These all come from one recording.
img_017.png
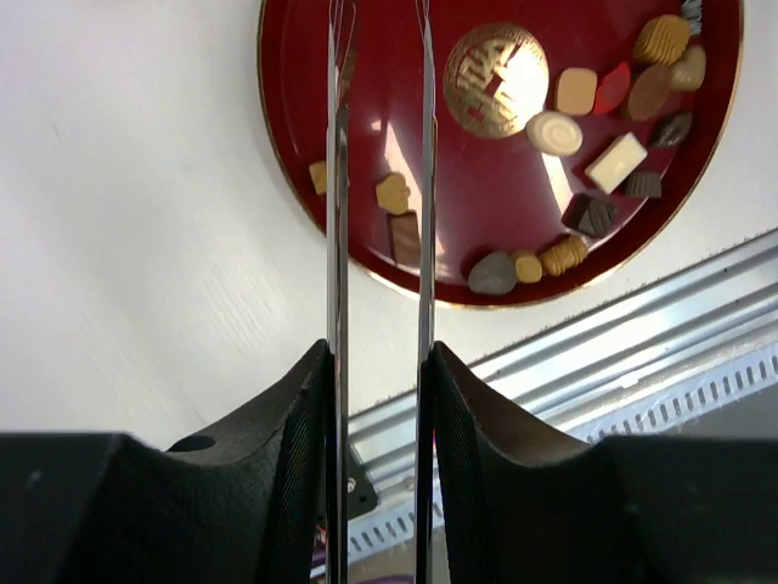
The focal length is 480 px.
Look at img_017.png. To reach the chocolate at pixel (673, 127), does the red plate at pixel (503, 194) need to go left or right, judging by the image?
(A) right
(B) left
(A) right
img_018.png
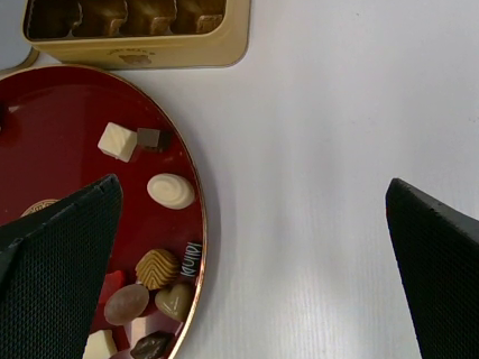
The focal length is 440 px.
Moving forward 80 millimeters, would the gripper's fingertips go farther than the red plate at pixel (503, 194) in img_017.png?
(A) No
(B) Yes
(A) No
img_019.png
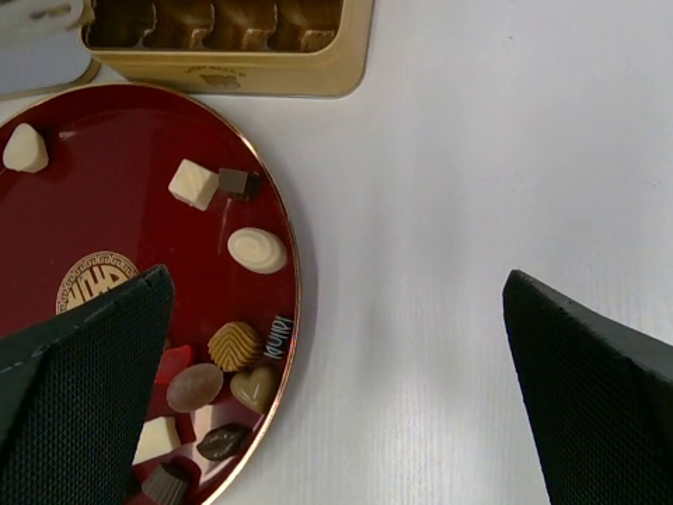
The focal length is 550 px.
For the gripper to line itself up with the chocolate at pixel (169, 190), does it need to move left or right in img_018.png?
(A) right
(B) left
(B) left
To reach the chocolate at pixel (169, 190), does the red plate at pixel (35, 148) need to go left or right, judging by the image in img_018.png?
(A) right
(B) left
(A) right
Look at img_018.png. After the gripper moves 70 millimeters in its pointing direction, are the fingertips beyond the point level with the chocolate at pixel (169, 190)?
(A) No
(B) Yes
(A) No
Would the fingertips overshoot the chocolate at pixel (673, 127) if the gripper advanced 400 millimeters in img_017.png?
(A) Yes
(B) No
(A) Yes
